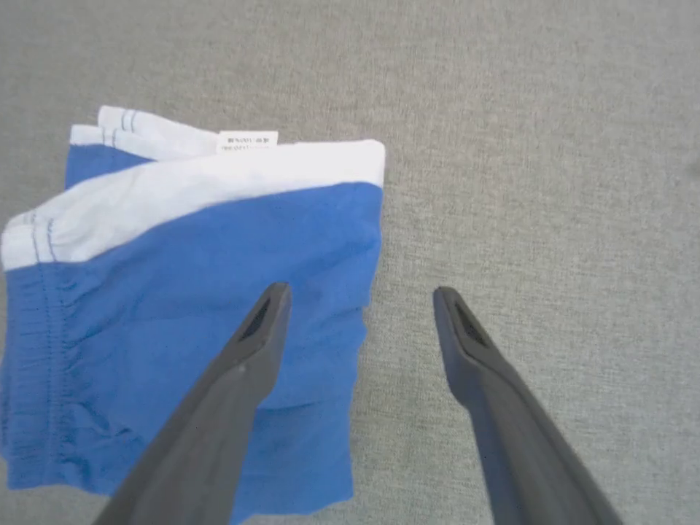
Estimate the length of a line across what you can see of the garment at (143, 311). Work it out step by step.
True span ≈ 13.9 cm
Endpoints: (8, 296), (363, 336)
Span in the image = √((363 − 8)² + (336 − 296)²) = 357 px
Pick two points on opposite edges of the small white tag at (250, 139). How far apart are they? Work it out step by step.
True span ≈ 2.9 cm
Endpoints: (217, 142), (277, 138)
Span in the image = √((277 − 217)² + (142 − 138)²) = 60 px
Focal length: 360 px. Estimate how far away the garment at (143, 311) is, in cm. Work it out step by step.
Distance from the camera = focal length × true span ÷ span in the image = 360 × 13.9 ÷ 357 = 14.0 cm
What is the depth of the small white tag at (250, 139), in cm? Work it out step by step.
Distance from the camera = focal length × true span ÷ span in the image = 360 × 2.9 ÷ 60 = 17.4 cm
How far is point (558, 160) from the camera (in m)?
0.179
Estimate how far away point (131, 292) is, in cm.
14.3
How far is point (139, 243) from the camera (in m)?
0.146
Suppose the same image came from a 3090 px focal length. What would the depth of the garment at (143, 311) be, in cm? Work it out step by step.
Distance from the camera = focal length × true span ÷ span in the image = 3090 × 13.9 ÷ 357 = 120.3 cm
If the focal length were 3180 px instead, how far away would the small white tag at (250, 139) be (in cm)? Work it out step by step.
Distance from the camera = focal length × true span ÷ span in the image = 3180 × 2.9 ÷ 60 = 153.7 cm
